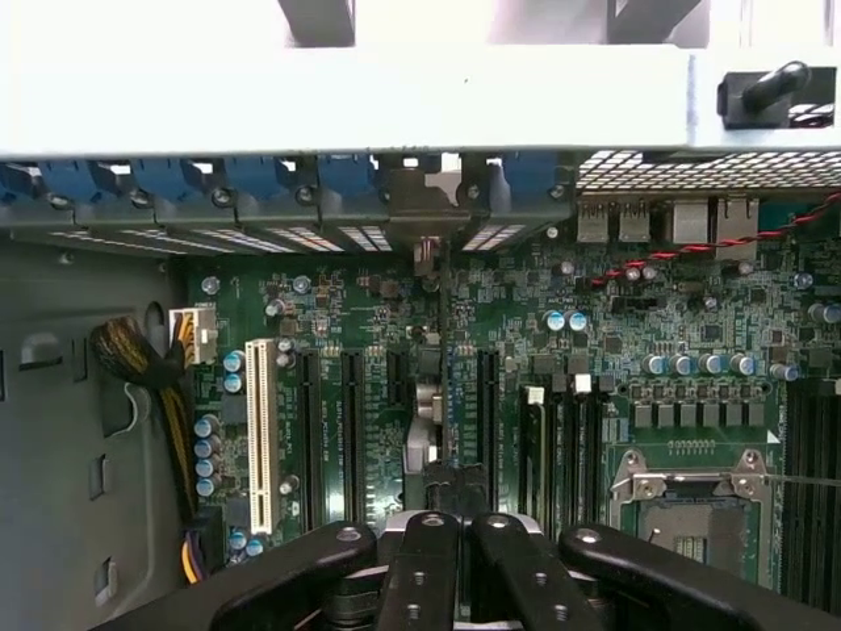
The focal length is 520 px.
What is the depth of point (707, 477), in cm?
23.1
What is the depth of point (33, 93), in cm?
8.2
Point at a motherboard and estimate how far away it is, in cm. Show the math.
Location: (623, 401)
Edges: (193, 377), (791, 405)
Apparent size = √((791 - 193)² + (405 - 377)²) = 599 px
Actual size ≈ 27.6 cm
Distance = focal length × actual size / apparent size = 520 × 27.6 / 599 = 24.0 cm
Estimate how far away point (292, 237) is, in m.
0.164
